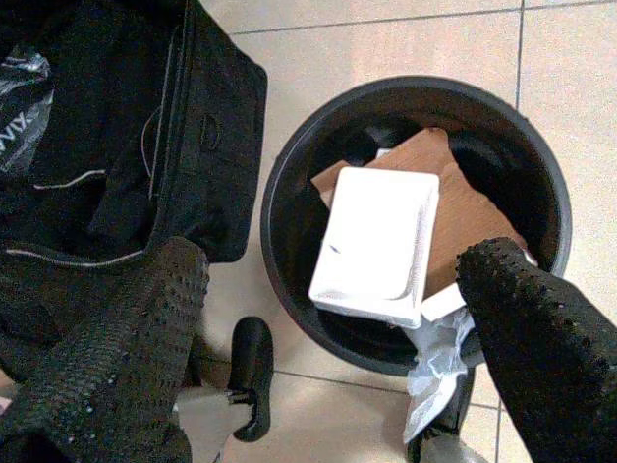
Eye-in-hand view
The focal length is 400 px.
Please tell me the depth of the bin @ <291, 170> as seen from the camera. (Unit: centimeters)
36.6 cm.
